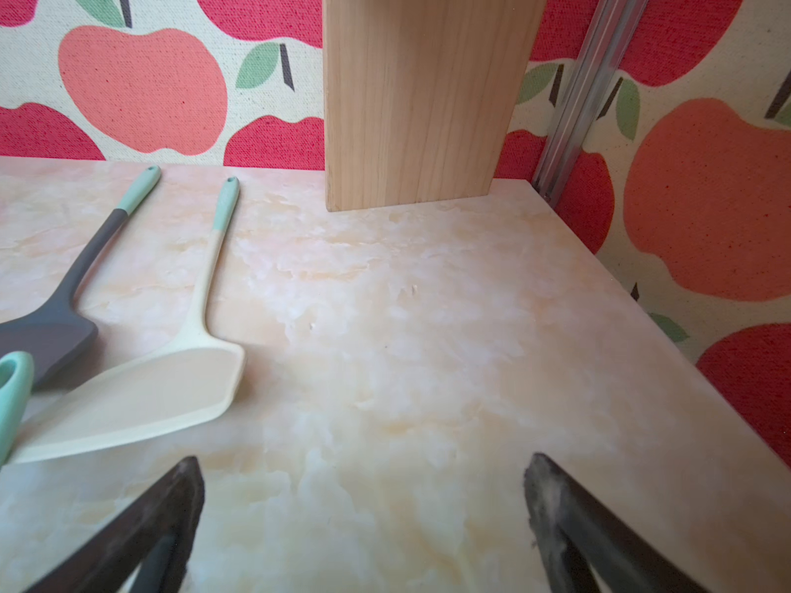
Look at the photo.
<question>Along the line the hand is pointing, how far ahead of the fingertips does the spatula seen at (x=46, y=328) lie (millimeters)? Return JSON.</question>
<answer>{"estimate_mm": 112}</answer>
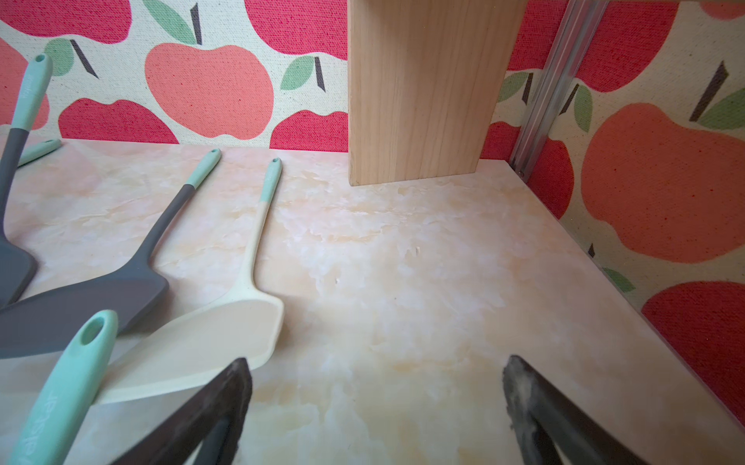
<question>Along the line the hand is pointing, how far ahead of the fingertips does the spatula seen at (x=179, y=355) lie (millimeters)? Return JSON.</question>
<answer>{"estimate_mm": 34}</answer>
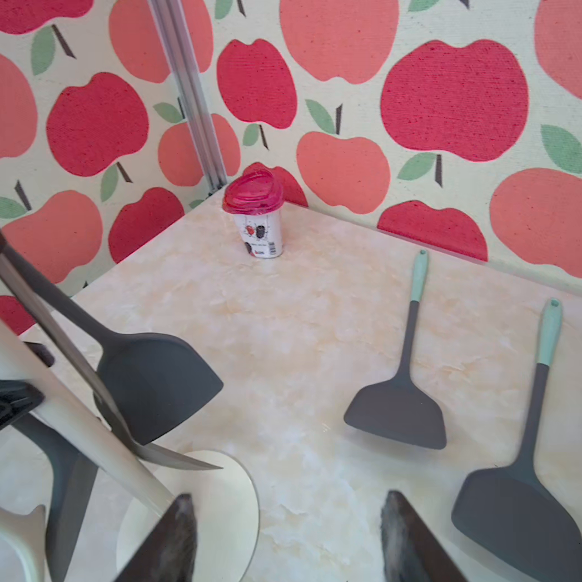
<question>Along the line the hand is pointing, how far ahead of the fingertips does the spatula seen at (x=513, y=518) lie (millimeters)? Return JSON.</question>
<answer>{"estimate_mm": 136}</answer>
